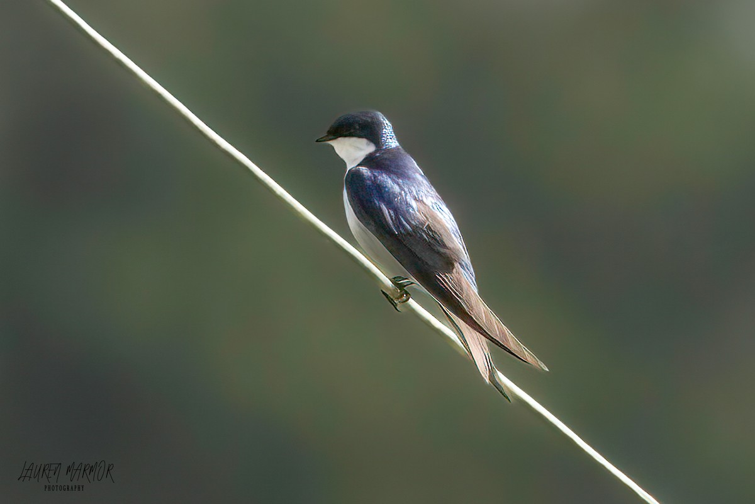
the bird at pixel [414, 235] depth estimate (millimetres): 651
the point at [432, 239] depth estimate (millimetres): 649
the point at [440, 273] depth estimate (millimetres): 635
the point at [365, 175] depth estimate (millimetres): 677
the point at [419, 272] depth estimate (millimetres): 636
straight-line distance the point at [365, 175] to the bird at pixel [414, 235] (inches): 1.6
